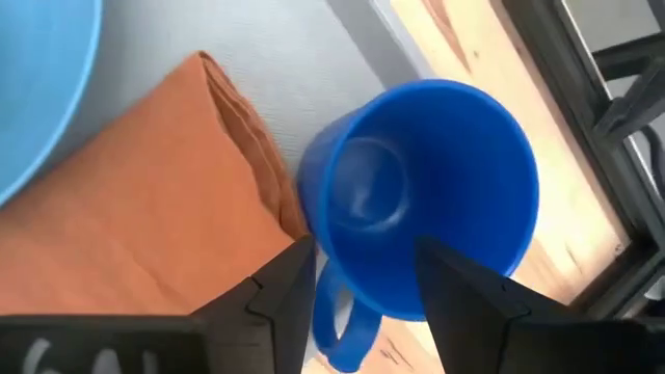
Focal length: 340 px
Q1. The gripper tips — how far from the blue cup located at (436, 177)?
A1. 81mm

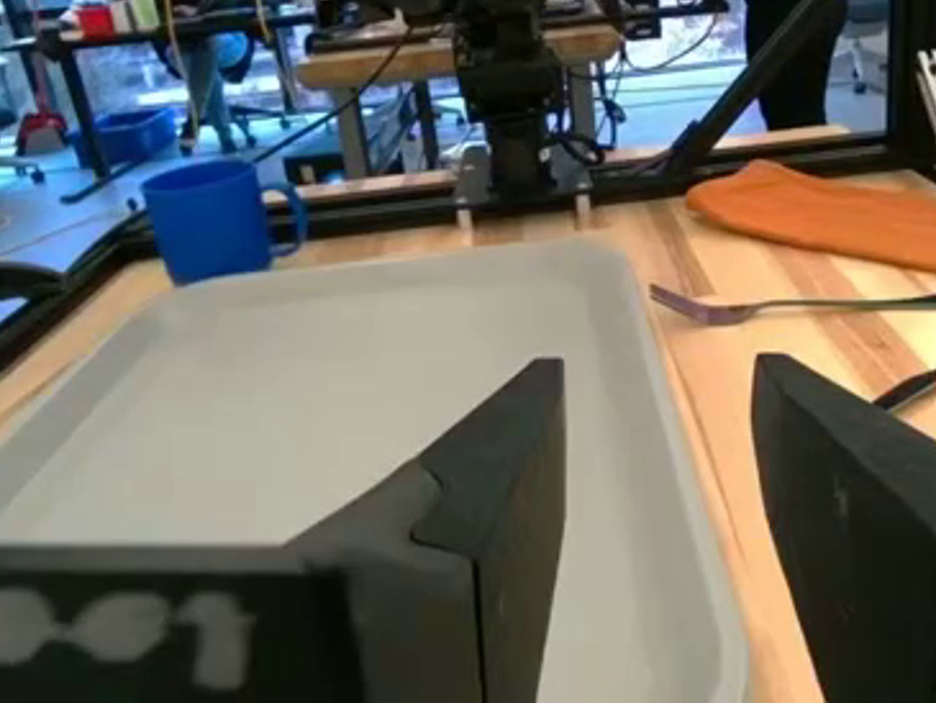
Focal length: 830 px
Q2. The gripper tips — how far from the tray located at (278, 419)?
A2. 412mm

